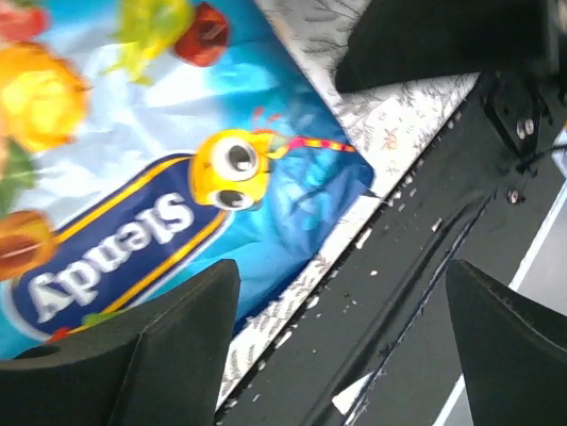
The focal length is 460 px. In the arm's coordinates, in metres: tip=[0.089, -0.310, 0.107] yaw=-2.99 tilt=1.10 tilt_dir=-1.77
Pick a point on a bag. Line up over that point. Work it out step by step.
Bag: at (124, 152)
Going straight down, the gripper lands at: (269, 262)
Gap right in the picture ≈ -0.059 m
Gap up in the picture ≈ 0.039 m
Picture right, in the arm's axes = (cos(yaw), sin(yaw)) = (cos(-2.99), sin(-2.99)) = (-0.989, -0.151)
Picture up, in the arm's axes = (-sin(yaw), cos(yaw)) = (0.151, -0.989)
Move = gap right × picture right + gap up × picture up = -0.059 × (-0.989, -0.151) + 0.039 × (0.151, -0.989) = (0.064, -0.030) m
Target = tip + move = (0.089, -0.310) + (0.064, -0.030) = (0.153, -0.340) m
Length of the move = √(0.064² + (-0.030)²) = 0.071 m
Lined up already (within 0.02 m)? 0.071 ≥ 0.02, so no
